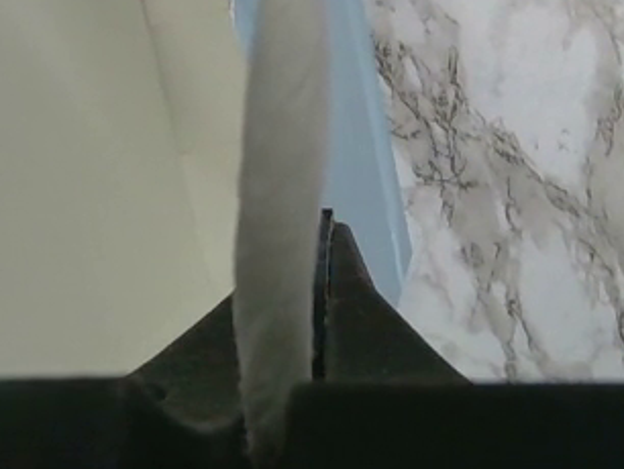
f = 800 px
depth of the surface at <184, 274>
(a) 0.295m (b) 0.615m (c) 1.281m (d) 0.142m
(a) 0.295m
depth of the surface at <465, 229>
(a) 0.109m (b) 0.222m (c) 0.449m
(c) 0.449m
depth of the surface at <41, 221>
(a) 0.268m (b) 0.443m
(a) 0.268m
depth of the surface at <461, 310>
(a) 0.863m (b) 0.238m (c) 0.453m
(c) 0.453m
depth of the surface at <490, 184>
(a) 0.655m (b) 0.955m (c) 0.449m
(c) 0.449m
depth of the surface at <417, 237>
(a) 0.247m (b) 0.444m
(b) 0.444m
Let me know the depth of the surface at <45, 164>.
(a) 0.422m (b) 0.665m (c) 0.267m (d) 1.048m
(c) 0.267m
